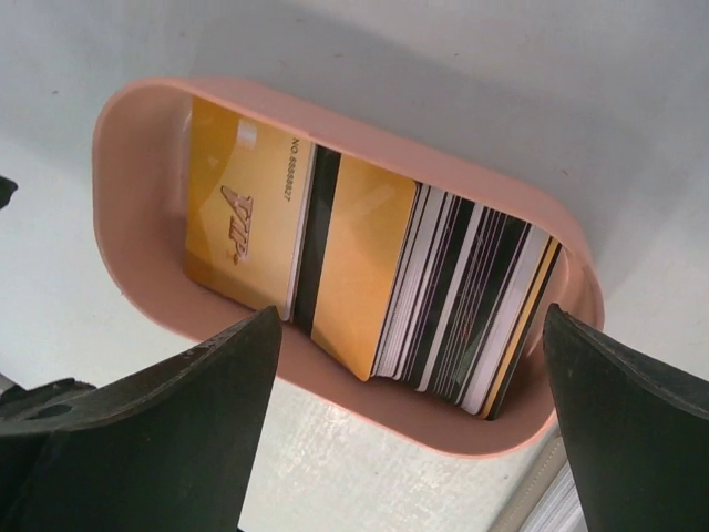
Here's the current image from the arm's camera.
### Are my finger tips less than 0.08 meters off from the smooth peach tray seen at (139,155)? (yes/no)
no

